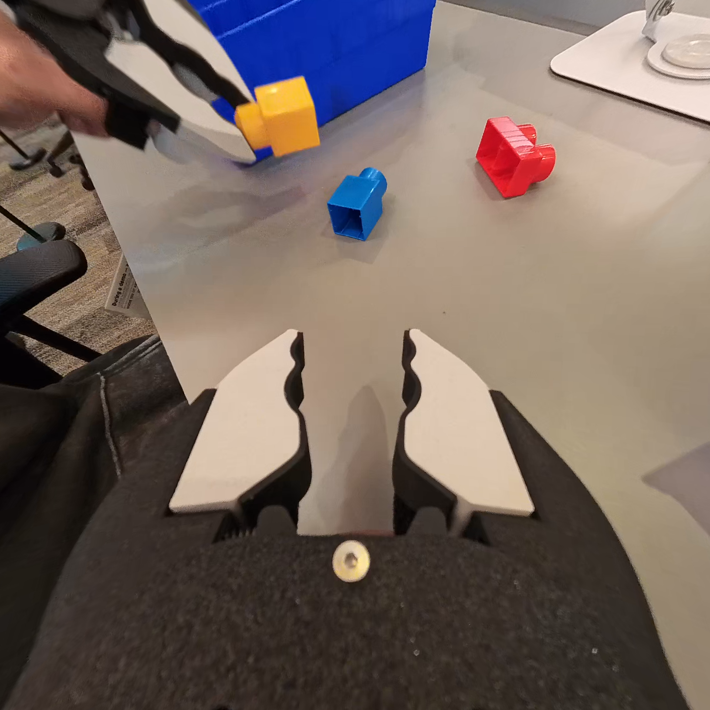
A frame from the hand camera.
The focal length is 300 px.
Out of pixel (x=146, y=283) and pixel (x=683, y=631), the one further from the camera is pixel (x=146, y=283).
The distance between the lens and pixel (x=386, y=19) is 12 in.
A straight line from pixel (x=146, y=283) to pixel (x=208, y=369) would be 5 in long.
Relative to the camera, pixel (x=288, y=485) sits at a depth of 3 in.
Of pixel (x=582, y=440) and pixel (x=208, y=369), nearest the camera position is pixel (x=582, y=440).
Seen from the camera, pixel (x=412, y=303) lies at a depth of 9 in.
